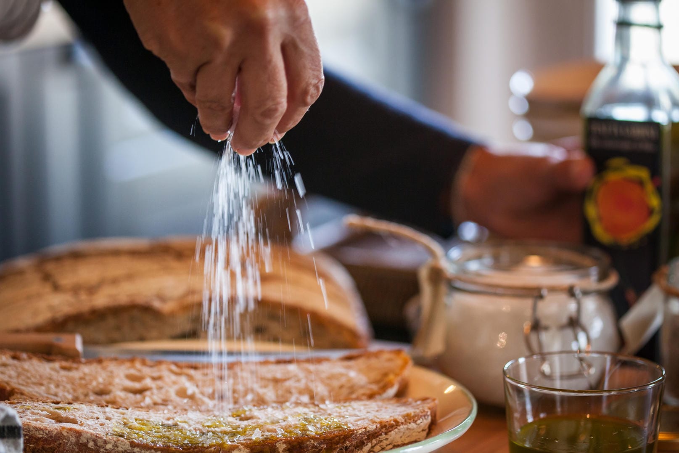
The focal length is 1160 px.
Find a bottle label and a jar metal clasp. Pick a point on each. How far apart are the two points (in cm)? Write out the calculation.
Bottle label: pixel (626, 200), depth ≈ 76.6 cm
Jar metal clasp: pixel (568, 326), depth ≈ 66.9 cm
Offset in the image plane ≈ 9.5 cm
Depth offset = 76.6 - 66.9 = 9.7 cm
Total distance = √(offset in the image plane² + depth offset²) = √(9.5² + 9.7²) = 13.6 cm
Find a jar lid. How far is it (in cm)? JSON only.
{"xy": [529, 267], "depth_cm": 70.7}
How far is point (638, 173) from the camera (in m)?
0.759
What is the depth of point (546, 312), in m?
0.668
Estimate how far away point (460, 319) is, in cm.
70.0
